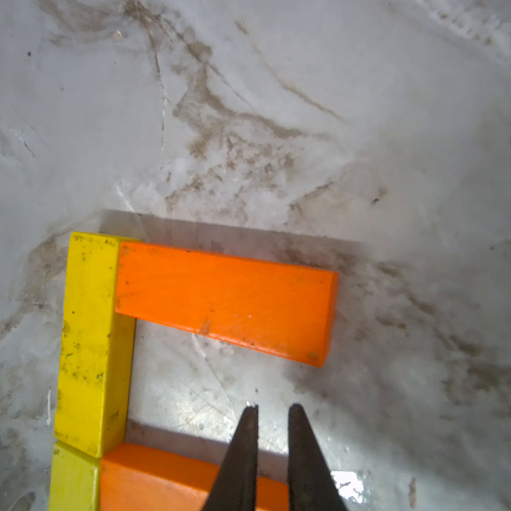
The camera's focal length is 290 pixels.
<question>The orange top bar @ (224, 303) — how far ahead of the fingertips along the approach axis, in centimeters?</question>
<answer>2.4 centimeters.</answer>
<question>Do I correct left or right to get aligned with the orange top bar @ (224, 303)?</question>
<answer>Left.</answer>
